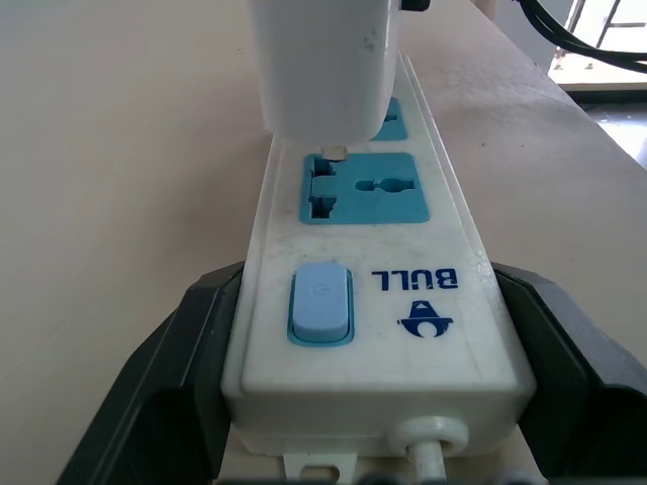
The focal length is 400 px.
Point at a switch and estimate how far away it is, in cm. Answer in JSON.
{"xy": [320, 304], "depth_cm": 8.0}
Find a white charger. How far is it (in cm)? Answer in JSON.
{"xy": [324, 62], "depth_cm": 6.9}
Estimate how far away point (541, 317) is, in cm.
7.3
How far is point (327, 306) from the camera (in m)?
0.080
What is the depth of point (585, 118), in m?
0.206
